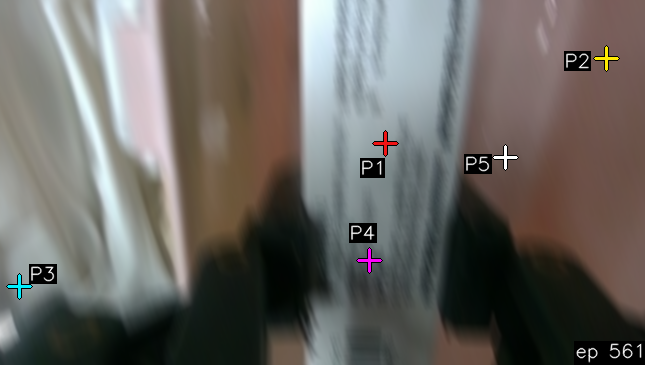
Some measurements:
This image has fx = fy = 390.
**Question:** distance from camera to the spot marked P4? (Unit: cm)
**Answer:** Approx. 8.4 centimetres.

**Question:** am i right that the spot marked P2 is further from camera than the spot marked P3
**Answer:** Nope.

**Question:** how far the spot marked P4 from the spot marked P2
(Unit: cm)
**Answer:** Approx. 18.6 centimetres.

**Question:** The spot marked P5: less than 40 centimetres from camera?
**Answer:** Yep.

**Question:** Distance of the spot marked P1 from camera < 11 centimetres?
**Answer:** Yep.

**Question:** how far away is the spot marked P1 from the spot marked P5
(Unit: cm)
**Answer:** Approx. 16.8 centimetres.

